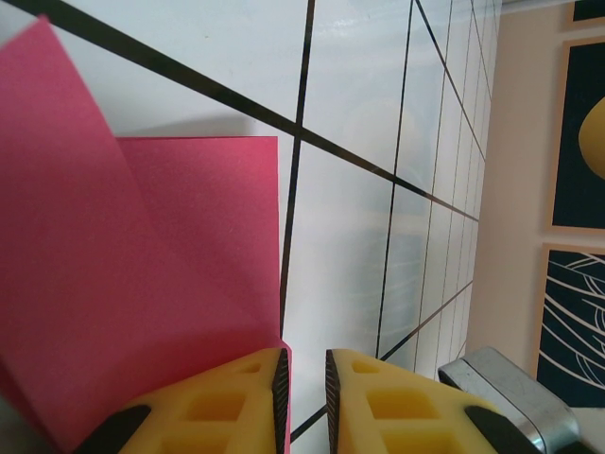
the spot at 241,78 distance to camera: 3.5 in
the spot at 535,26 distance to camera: 25.8 in
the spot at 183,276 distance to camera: 3.0 in
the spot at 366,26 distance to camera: 5.9 in
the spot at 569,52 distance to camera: 24.9 in
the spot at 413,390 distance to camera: 2.7 in
